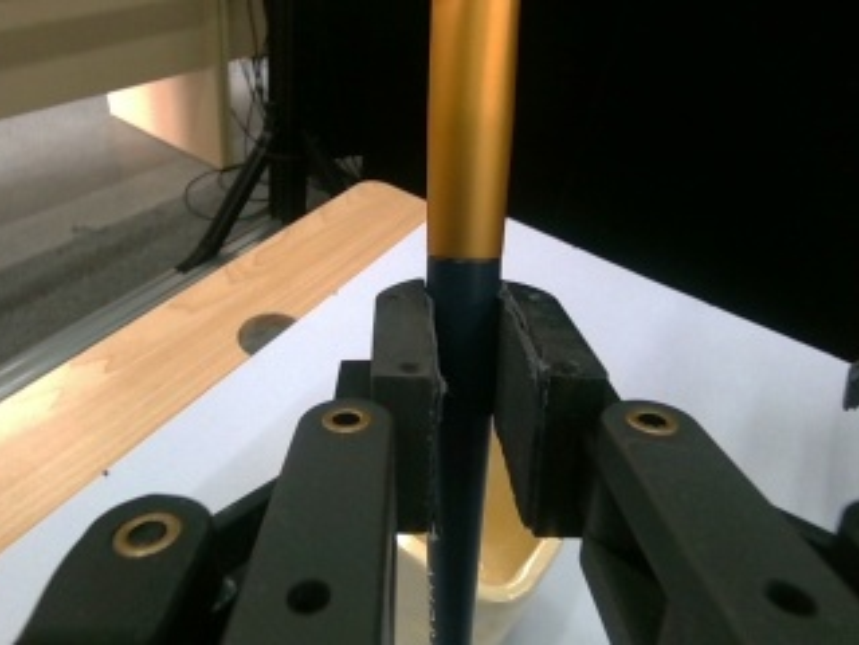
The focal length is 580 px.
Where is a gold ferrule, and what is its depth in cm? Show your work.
Pixel: (455, 47)
Edges: (430, 128), (511, 130)
Apparent size = √((511 - 430)² + (130 - 128)²) = 81 px
Physical size ≈ 1.3 cm
Depth = focal length × physical size / apparent size = 580 × 1.3 / 81 = 9.3 cm
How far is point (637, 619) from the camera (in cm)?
6.7
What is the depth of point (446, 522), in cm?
11.7
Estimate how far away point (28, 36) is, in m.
1.217
